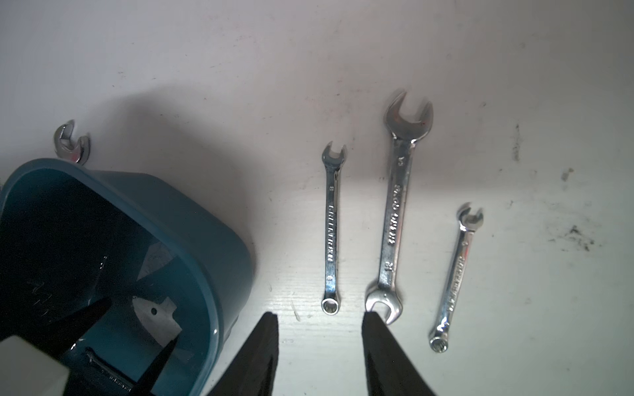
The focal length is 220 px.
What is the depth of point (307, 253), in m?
0.174
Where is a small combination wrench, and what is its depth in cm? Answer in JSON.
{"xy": [333, 162], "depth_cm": 16.2}
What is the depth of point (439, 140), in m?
0.148
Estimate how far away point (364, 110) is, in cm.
15.5
